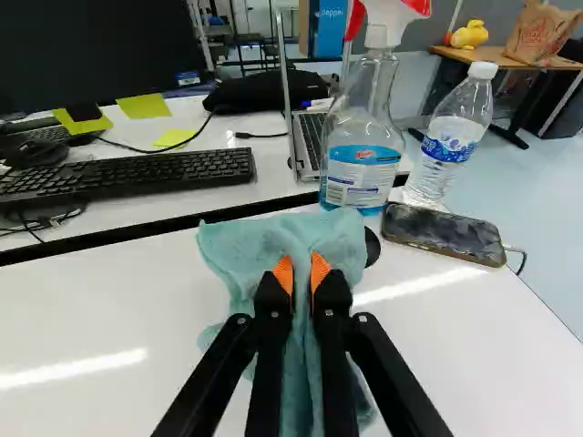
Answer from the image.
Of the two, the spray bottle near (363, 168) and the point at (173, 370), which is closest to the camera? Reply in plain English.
Between the point at (173, 370) and the spray bottle near (363, 168), the nearer to the camera turns out to be the point at (173, 370).
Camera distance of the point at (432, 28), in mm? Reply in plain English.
The camera sees the point at (432, 28) at a depth of 1596 millimeters.
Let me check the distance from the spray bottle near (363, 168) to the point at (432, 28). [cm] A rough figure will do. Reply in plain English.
Between the spray bottle near (363, 168) and the point at (432, 28), the distance is 214 centimeters.
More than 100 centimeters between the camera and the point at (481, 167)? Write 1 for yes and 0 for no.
1
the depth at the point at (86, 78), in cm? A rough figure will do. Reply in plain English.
The point at (86, 78) has a depth from the camera of 31 centimeters.
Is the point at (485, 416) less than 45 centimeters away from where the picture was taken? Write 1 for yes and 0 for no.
1
